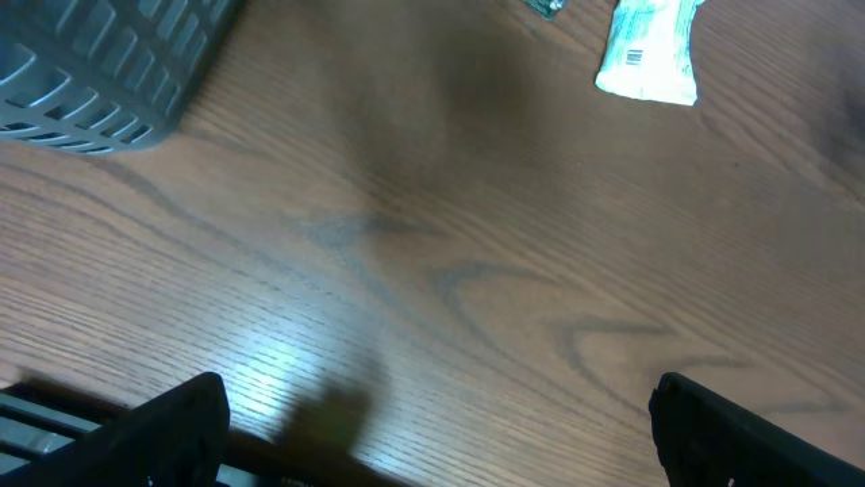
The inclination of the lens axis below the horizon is 78 degrees.
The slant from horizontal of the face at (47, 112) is 78 degrees.
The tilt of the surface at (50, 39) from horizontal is 85 degrees.
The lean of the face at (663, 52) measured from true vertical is 83 degrees.
